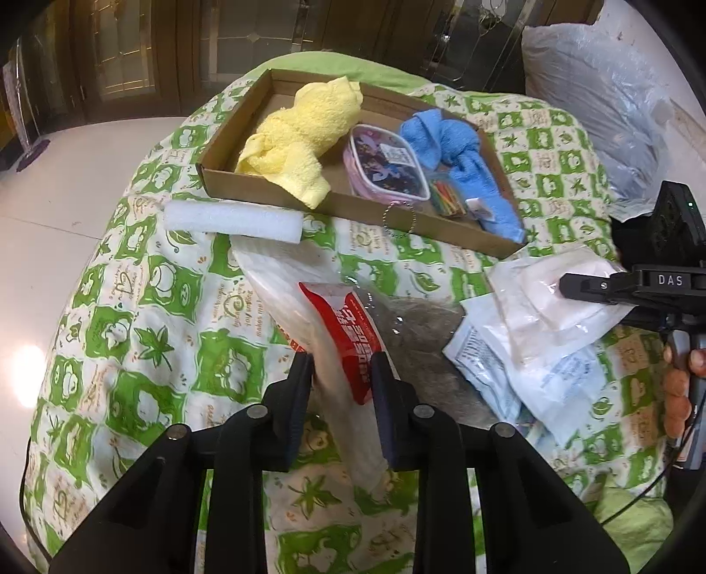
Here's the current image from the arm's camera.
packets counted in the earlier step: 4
Operator: Give me the direct distance from the point at 388,163 to the red-labelled packet at 348,340.
Robot: approx. 20.9 cm
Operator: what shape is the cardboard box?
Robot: rectangular and shallow
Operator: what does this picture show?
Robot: a gripper's view of plastic packets and an open cardboard box with towels in it, all on a patterned cloth.
Operator: Report the point-to-point distance between pixel 387,117 and pixel 434,401.
Robot: approx. 37.2 cm
Operator: Pixel 412,419 is how far from pixel 358,455?
Robot: approx. 5.9 cm
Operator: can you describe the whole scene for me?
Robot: a surface covered with a green and white patterned cloth holds a shallow cardboard box and several plastic packets. the box has a yellow towel, a blue towel and a small container with a patterned lid in it. black gripper jaws reach in from the bottom, and a hand holds another gripper device on the right.
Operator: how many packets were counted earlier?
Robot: 4 packets
Operator: how far away is the red-labelled packet at 348,340 from the camera in this shot
Robot: approx. 11.6 cm
